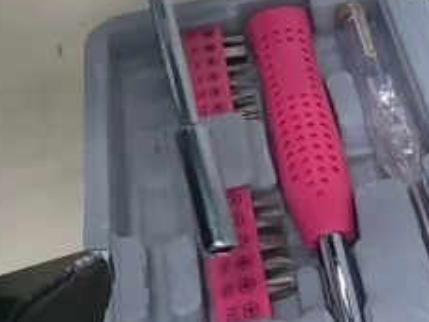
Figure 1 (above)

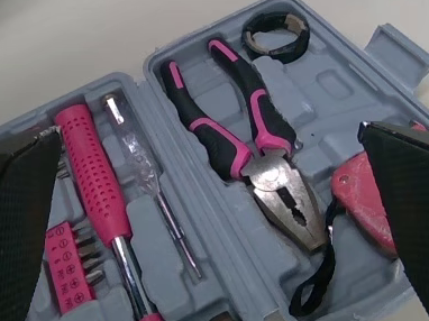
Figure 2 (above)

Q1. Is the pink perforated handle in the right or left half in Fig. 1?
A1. right

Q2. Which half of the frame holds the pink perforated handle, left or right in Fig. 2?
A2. left

